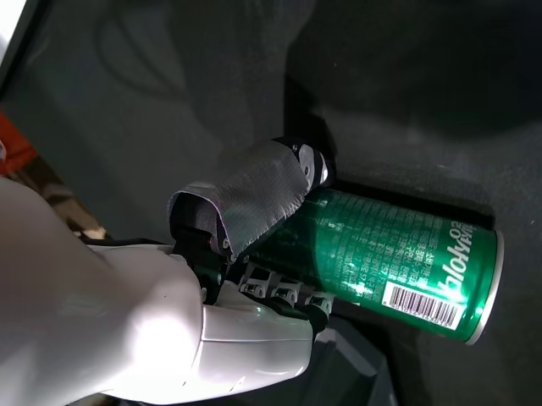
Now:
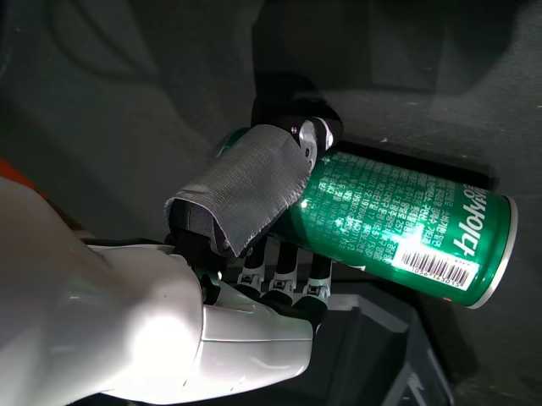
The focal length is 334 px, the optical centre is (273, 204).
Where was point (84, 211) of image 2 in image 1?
[99, 206]
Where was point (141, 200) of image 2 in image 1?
[157, 212]
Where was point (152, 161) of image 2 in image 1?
[176, 184]
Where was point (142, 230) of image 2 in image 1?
[152, 235]
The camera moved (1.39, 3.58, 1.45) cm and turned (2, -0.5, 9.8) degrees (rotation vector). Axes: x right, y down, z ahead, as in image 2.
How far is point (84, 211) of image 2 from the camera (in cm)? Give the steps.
Match in image 1: (99, 206)
Lens distortion: small
With the camera's turn undone = (99, 206) rotated by (-2, 0.5, -9.8) degrees = (106, 247)
Disparity in y = 247 - 211 = 36 px
Pixels from centre = 247 - 204 = 43 px
Depth = (focal length · move down - pixels from centre · move ahead) / disparity = (334 · 3.58 - 43 · 1.45) / 36 = (1195.72 - 62.35) / 36 = 1133.37 / 36 = 31.5 cm
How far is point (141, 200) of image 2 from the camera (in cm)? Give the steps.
Match in image 1: (157, 212)
Lens distortion: small
With the camera's turn undone = (157, 212) rotated by (-2, 0.5, -9.8) degrees = (164, 243)
Disparity in y = 243 - 200 = 43 px
Pixels from centre = 243 - 204 = 39 px
Depth = (focal length · move down - pixels from centre · move ahead) / disparity = (334 · 3.58 - 39 · 1.45) / 43 = (1195.72 - 56.55) / 43 = 1139.17 / 43 = 26.5 cm
